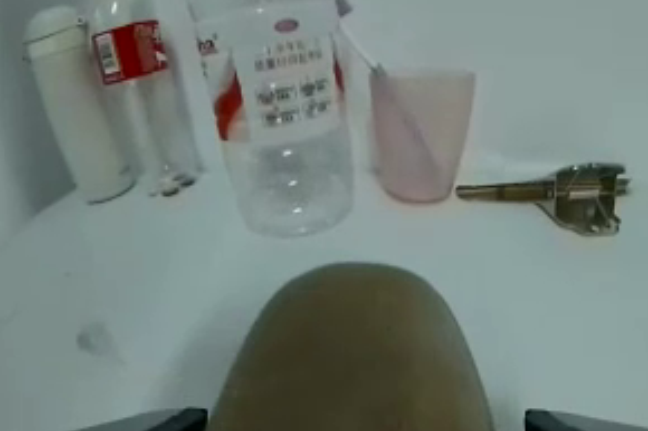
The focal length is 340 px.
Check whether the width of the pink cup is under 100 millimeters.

yep

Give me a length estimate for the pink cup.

97 millimeters

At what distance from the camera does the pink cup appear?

223 millimeters

